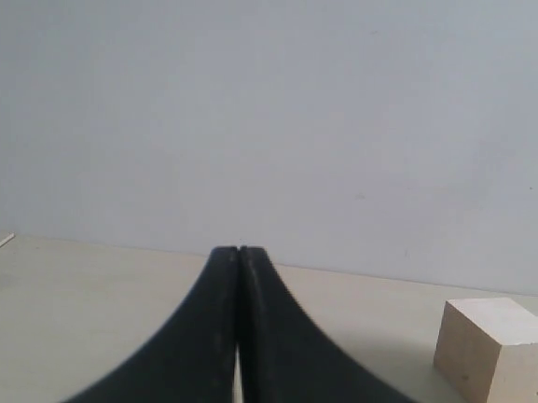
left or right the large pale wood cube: right
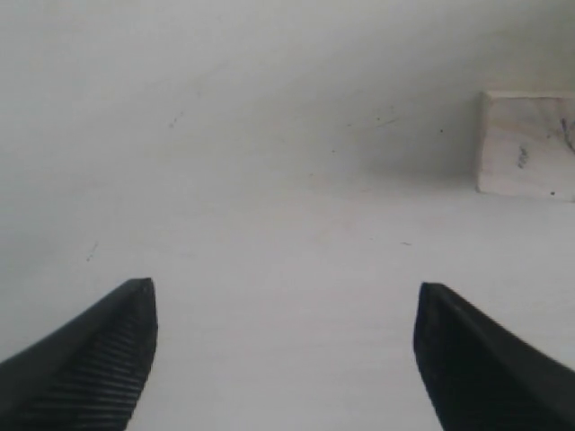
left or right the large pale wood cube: right
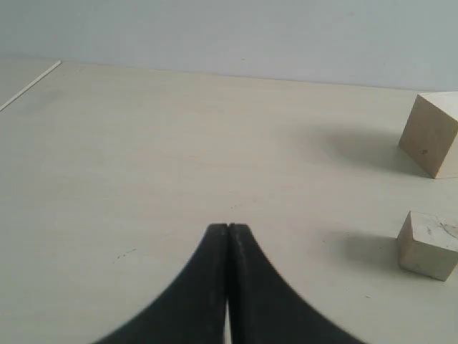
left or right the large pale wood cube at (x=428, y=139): right
